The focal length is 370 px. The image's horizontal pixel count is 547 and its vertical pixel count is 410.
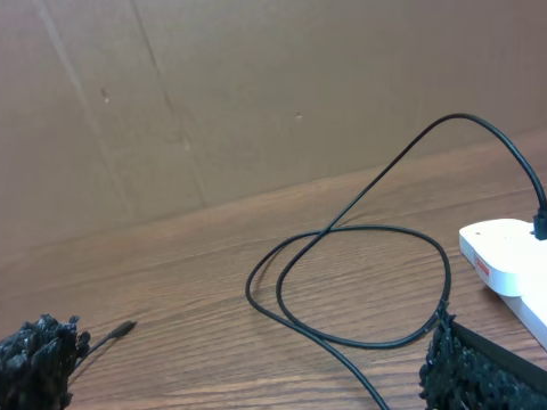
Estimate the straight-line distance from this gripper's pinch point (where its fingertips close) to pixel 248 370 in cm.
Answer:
24.9

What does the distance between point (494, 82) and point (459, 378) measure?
60.4 cm

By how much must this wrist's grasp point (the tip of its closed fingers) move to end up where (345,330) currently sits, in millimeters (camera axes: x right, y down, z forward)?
(69, 77, 236)

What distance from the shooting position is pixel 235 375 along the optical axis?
31.7 centimetres

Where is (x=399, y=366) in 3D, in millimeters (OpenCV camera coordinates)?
(96, 124, 288)

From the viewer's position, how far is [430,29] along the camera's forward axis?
0.536 meters

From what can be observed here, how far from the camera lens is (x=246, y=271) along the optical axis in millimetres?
449

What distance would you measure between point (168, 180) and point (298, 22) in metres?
0.330

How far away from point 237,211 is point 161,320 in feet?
0.800

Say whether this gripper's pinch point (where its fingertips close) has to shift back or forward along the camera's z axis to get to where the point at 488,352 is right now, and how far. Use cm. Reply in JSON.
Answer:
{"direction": "back", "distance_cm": 1.8}

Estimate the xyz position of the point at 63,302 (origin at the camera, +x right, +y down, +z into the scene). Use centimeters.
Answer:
(-29.0, 13.4, 49.3)

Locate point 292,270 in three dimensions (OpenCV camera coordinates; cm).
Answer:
(2.1, 7.5, 42.9)

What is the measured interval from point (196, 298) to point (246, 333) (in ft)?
0.308

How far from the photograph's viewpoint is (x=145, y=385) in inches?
12.97

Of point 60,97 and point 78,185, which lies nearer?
point 60,97

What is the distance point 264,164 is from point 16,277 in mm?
464

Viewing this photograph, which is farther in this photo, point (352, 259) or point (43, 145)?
point (43, 145)

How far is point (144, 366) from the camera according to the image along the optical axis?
0.351m

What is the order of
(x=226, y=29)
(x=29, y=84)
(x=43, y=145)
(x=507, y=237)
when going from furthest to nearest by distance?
(x=43, y=145) → (x=29, y=84) → (x=226, y=29) → (x=507, y=237)

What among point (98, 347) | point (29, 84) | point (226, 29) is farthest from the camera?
point (29, 84)

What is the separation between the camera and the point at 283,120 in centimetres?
59.4

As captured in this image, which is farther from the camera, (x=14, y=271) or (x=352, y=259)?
(x=14, y=271)

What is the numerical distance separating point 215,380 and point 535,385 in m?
0.295

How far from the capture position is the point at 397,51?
54.9cm

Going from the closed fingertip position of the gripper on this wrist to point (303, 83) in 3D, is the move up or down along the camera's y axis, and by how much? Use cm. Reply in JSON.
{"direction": "up", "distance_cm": 22.1}

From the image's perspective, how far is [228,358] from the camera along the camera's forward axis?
335 mm

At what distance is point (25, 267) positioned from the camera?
2.069 feet
